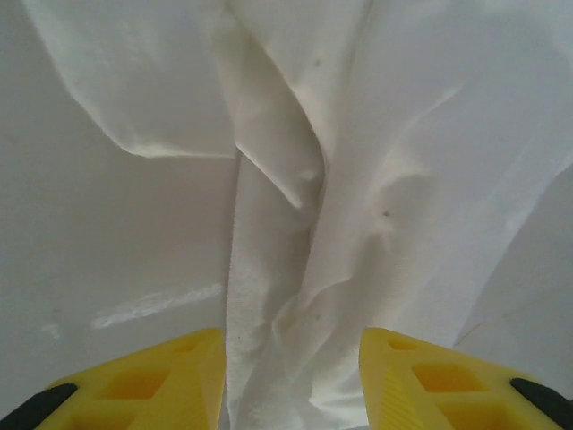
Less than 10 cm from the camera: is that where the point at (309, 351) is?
No.
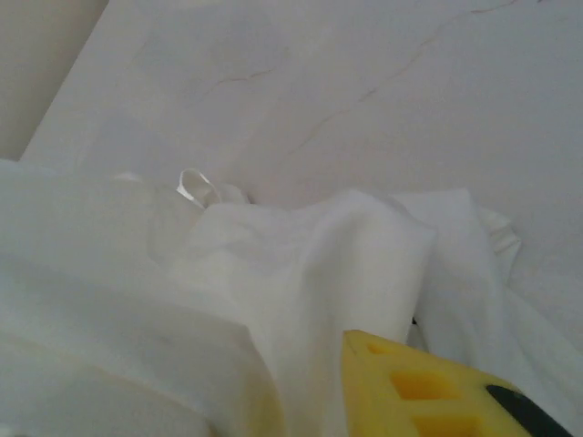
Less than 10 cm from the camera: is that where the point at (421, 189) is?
No.
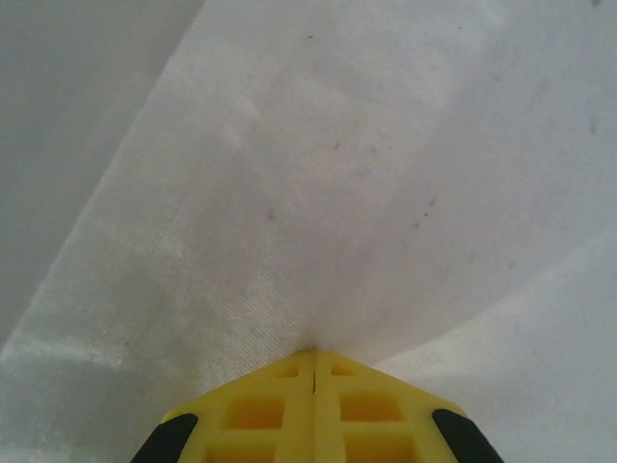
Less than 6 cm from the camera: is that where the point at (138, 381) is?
No.
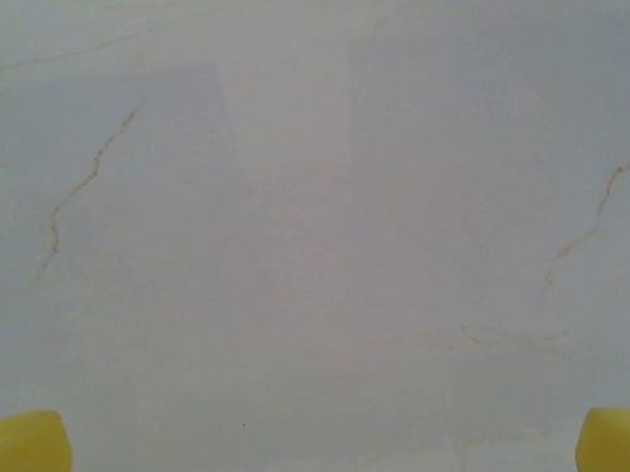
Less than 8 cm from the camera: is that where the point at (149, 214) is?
No.
